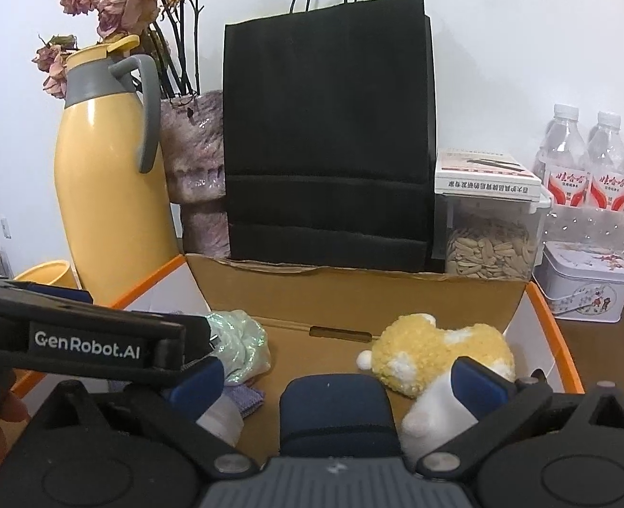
**How far away from the viewer does the spot at [525, 120] sit? Use mm. Return JSON.**
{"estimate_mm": 373}

**How far away from the viewer does the spot at [181, 11] sit? Use mm. Return JSON.**
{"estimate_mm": 323}

**How far away from the viewer does the spot at [182, 42] sit? Use mm. Return JSON.**
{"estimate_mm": 364}

**How far away from the viewer does the spot at [47, 230] sit? Use mm. Return JSON.**
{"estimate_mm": 913}

**How far away from the viewer does the spot at [239, 60] sit? Use mm. Return JSON.**
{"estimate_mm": 385}

